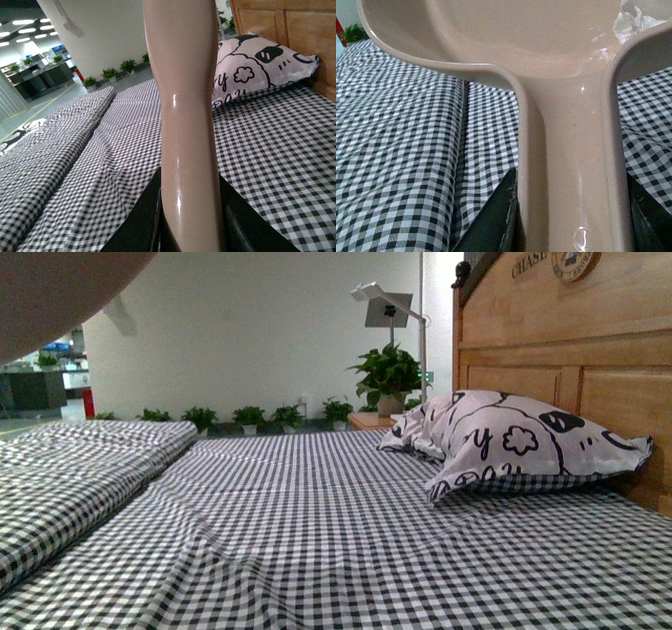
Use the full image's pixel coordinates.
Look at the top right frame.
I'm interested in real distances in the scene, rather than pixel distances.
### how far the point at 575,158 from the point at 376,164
0.552 m.

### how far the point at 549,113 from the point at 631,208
0.038 m.

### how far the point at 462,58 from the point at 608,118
0.123 m.

